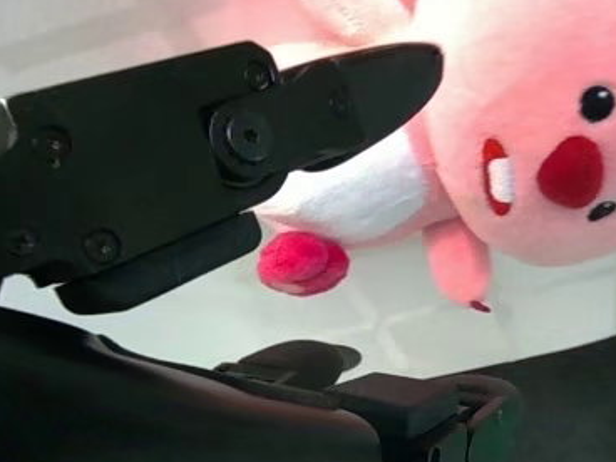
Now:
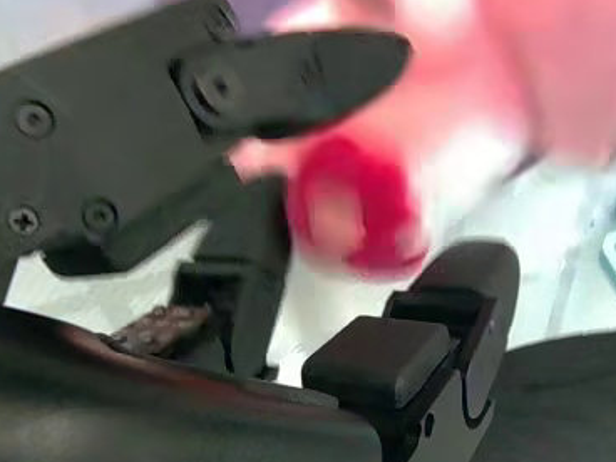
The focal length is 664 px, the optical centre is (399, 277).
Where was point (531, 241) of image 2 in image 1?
out of view
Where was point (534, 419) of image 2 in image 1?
out of view
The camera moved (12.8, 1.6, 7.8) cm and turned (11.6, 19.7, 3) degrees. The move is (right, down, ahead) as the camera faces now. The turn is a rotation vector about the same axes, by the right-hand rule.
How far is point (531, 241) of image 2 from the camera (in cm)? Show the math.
In image 1: out of view, so can't triangulate
Depth ~ 39.1 cm
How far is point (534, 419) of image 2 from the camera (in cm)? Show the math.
In image 1: out of view, so can't triangulate
Depth ~ 76.4 cm
